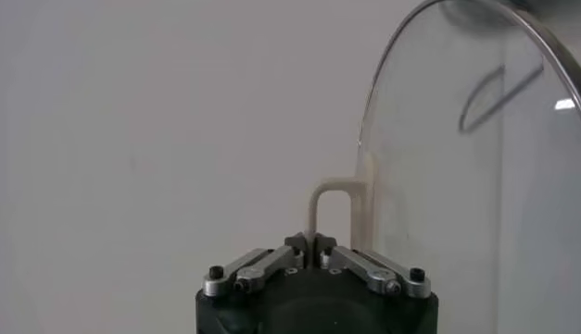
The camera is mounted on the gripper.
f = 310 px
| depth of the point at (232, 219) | 50.5 cm |
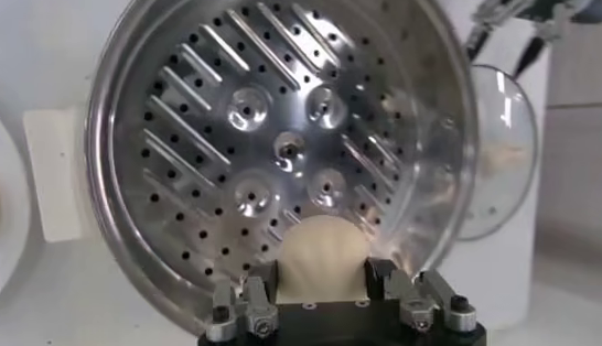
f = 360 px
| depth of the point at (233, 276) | 32.0 cm |
